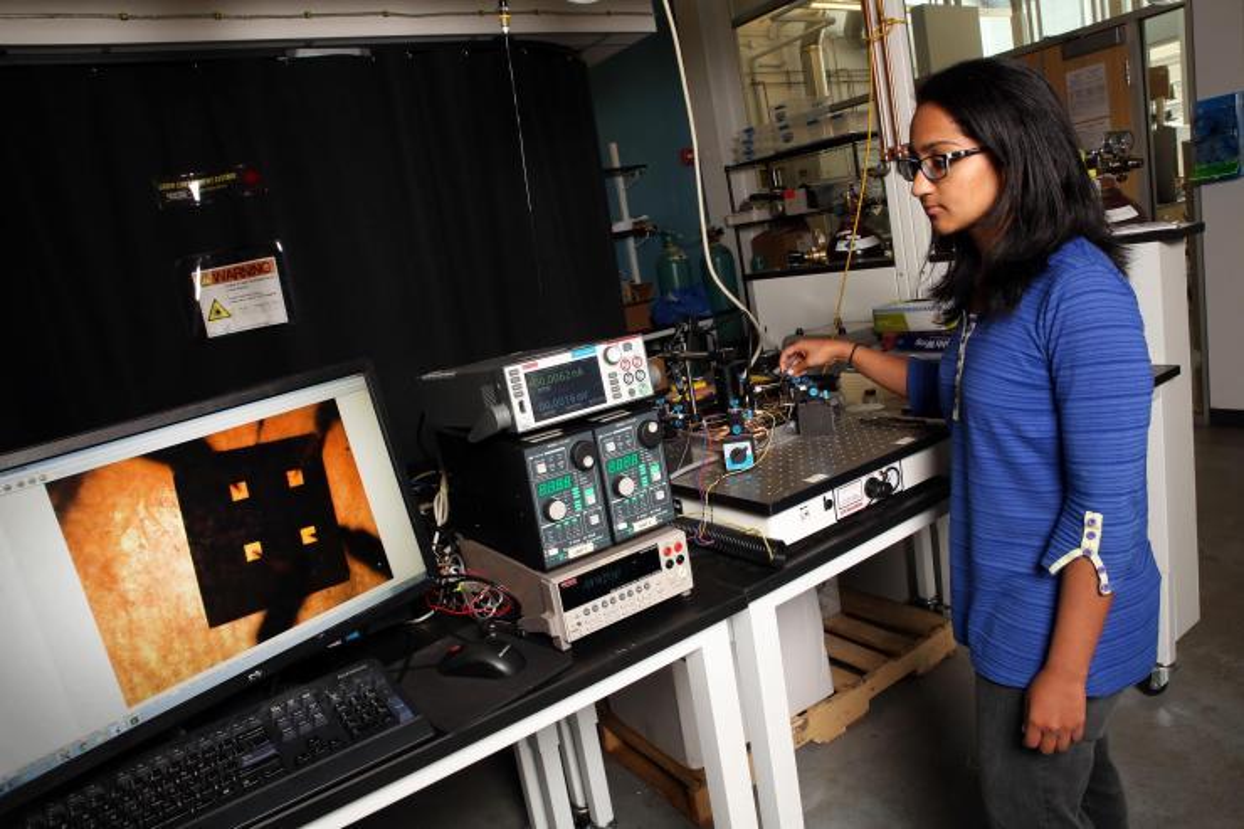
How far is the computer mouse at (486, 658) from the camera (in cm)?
107.5
